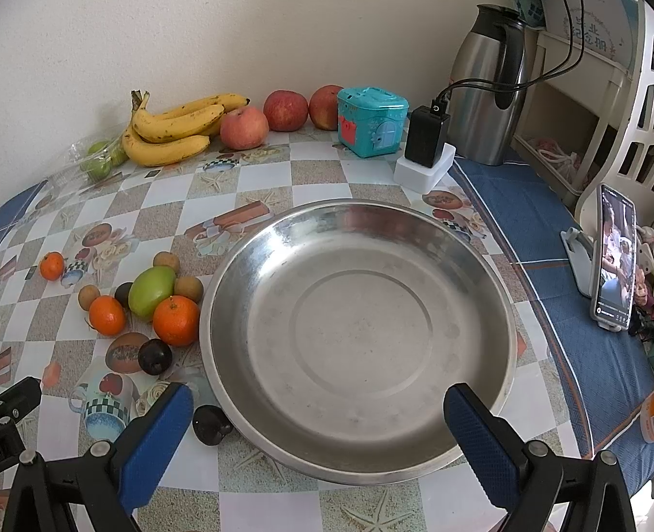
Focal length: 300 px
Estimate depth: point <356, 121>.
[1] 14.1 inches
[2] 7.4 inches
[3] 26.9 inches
[1] 14.1 inches

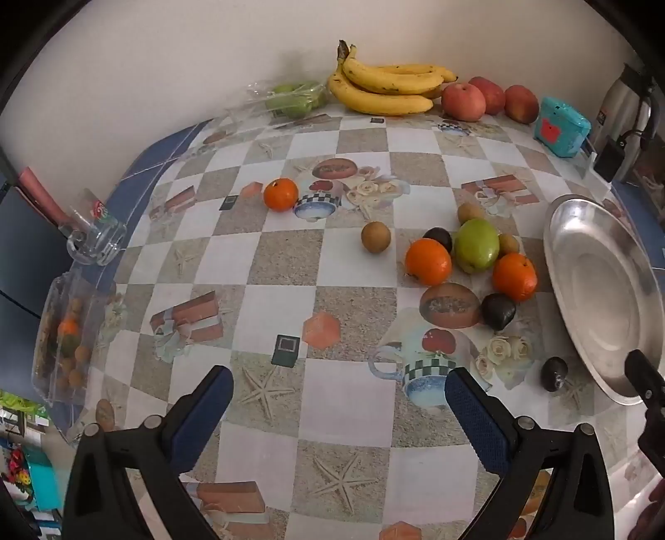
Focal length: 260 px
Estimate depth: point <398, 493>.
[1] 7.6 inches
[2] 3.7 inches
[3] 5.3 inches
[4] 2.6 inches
[3] 5.3 inches

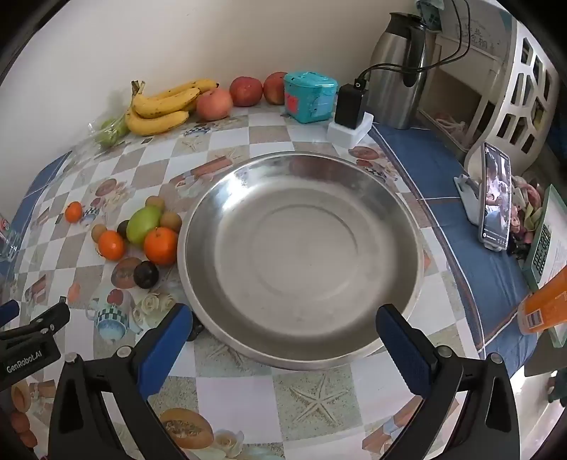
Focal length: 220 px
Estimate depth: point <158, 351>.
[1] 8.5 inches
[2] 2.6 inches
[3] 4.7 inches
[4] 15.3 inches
[2] 2.6 inches

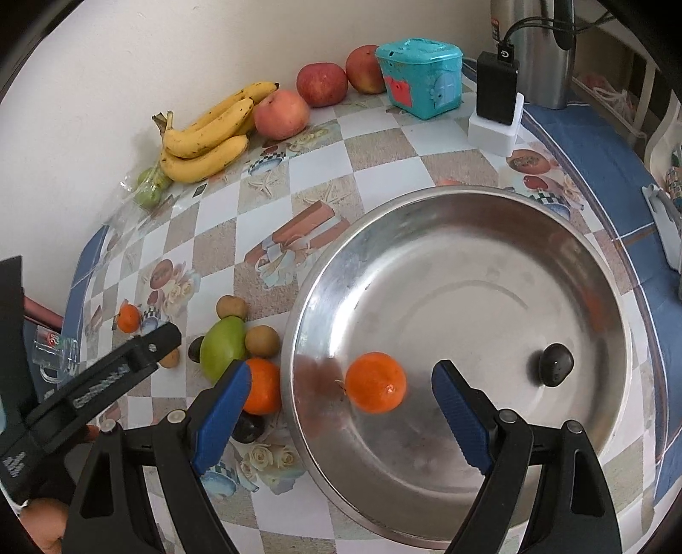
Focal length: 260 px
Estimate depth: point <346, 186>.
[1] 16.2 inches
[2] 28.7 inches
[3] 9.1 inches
[3] 9.1 inches

